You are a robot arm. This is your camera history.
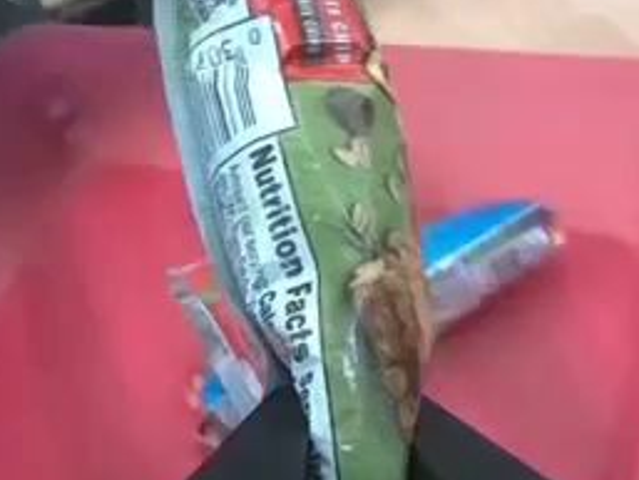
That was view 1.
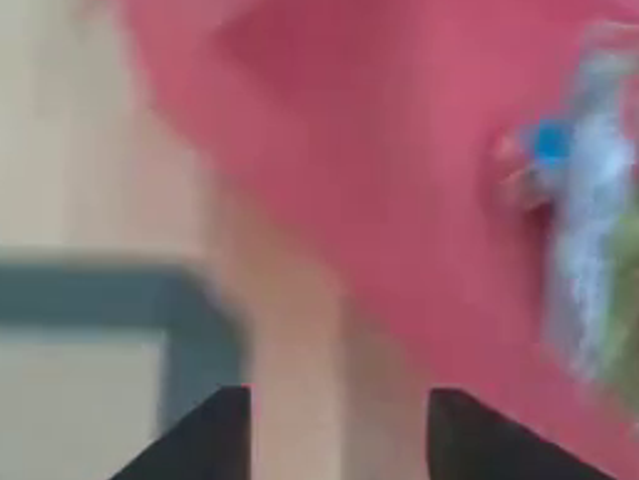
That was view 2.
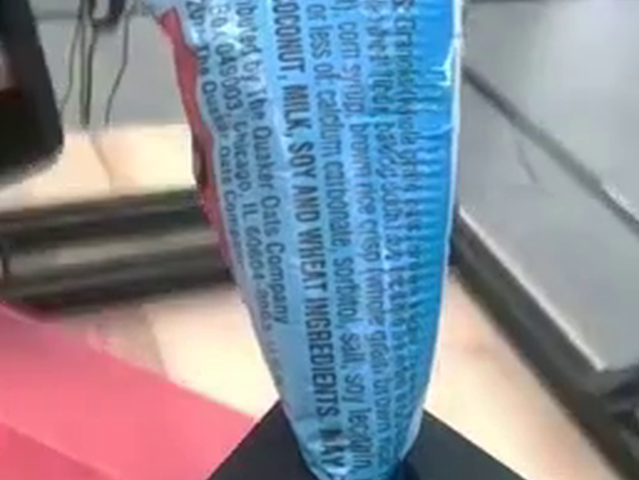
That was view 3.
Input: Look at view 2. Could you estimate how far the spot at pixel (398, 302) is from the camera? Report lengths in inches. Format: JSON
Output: {"value_in": 9.2}
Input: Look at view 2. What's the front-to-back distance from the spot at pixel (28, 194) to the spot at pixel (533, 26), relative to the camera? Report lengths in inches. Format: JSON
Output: {"value_in": 2.3}
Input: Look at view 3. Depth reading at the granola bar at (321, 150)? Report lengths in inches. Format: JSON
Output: {"value_in": 3.2}
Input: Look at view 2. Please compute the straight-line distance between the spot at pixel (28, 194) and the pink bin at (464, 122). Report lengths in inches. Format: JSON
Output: {"value_in": 6.0}
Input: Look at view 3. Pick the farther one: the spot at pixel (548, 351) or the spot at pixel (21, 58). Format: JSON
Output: {"value": "spot at pixel (548, 351)"}
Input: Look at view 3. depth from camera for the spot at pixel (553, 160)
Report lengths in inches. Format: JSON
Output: {"value_in": 103.6}
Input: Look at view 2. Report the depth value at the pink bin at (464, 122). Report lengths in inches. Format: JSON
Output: {"value_in": 11.5}
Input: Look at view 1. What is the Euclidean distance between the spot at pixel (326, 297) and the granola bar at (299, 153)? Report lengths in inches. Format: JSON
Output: {"value_in": 0.7}
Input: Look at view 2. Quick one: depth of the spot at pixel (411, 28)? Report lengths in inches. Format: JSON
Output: {"value_in": 12.4}
